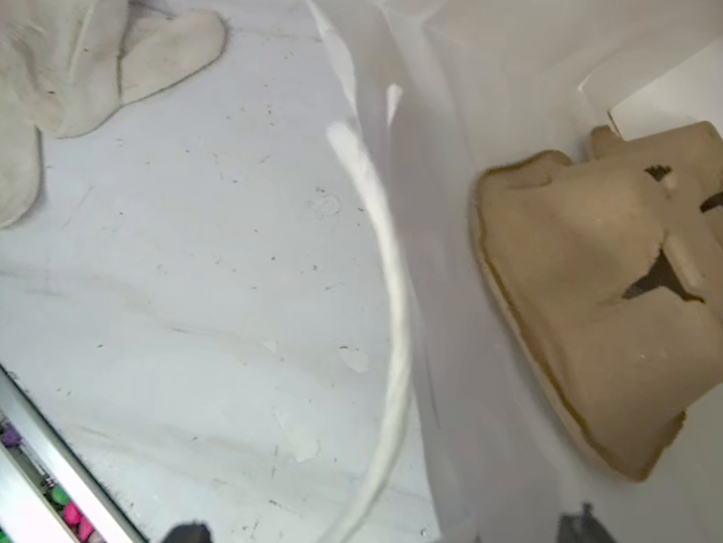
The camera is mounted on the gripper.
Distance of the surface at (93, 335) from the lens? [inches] 13 inches.
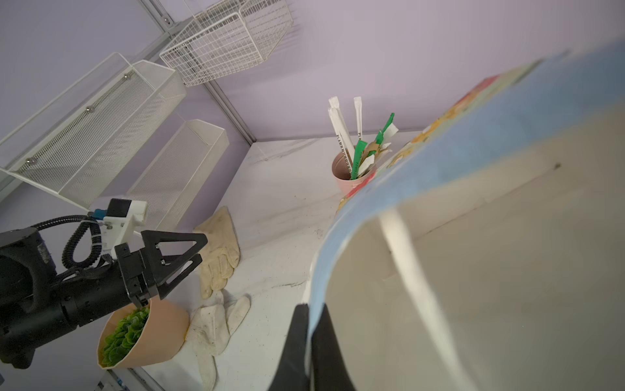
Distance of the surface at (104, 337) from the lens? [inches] 18 inches.
